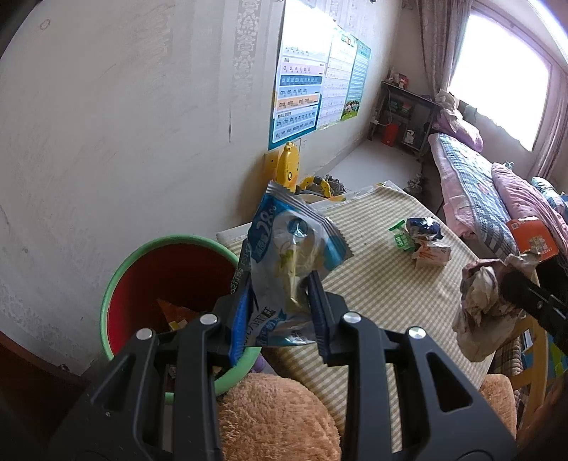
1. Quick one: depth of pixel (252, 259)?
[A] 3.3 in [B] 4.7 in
[B] 4.7 in
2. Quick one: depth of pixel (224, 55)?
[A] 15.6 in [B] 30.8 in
[A] 15.6 in
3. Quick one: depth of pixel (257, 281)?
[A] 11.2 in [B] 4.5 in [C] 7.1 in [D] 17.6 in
[B] 4.5 in
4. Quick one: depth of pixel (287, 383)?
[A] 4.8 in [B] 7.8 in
[B] 7.8 in
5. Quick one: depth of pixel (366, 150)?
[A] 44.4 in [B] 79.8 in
[B] 79.8 in
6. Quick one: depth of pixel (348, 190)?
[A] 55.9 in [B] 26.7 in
[A] 55.9 in
